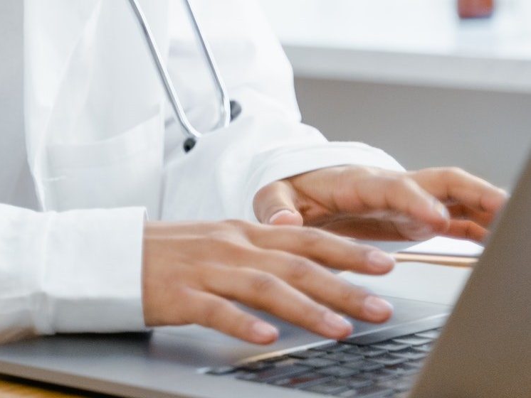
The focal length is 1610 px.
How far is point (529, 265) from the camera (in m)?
0.678
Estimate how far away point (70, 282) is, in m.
0.890
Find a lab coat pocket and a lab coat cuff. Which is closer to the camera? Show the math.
Lab coat pocket: pixel (107, 171), depth ~ 138.5 cm
Lab coat cuff: pixel (313, 162), depth ~ 114.2 cm
Comparison: 114.2 < 138.5
Closer: lab coat cuff
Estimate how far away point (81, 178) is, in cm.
138.5
